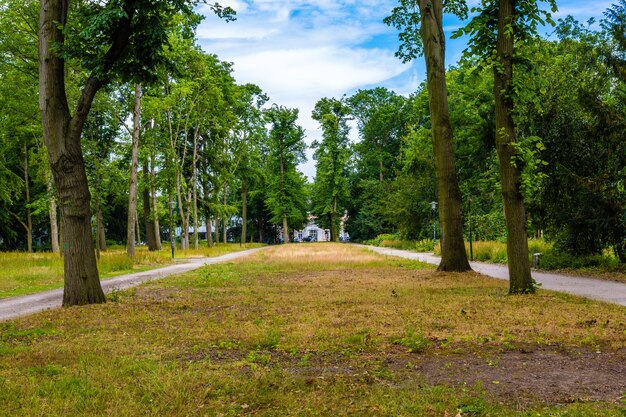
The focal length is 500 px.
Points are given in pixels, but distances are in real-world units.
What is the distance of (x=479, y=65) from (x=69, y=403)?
10.0 m

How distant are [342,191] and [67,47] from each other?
6228 cm

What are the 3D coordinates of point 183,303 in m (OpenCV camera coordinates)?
(-2.67, 1.96, 10.27)

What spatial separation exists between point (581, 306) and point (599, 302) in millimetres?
992

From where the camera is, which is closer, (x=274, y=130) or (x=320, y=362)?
(x=320, y=362)

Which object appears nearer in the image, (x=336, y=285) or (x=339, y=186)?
(x=336, y=285)

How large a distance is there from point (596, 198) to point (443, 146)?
521cm

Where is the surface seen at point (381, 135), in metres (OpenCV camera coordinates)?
(9.64, -10.27, 69.94)

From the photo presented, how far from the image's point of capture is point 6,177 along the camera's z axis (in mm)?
34844

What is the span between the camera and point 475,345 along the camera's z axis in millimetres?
6012

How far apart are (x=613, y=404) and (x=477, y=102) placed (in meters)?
20.6

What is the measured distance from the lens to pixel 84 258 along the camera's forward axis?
10.1 m

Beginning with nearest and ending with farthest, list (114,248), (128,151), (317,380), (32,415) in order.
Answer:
(32,415)
(317,380)
(128,151)
(114,248)

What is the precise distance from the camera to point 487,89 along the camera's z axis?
75.5 feet

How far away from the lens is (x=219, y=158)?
4688 centimetres

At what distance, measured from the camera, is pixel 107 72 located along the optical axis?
1012cm

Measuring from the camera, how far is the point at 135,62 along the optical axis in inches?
411

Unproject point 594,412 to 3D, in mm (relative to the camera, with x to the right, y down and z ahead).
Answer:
(2058, 1491, 3635)

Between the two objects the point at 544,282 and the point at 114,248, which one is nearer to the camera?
the point at 544,282

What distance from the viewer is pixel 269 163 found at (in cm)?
7075

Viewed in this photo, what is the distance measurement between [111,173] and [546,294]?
22.0 m

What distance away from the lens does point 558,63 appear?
20000mm

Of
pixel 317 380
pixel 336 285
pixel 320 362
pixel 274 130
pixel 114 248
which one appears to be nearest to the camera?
pixel 317 380
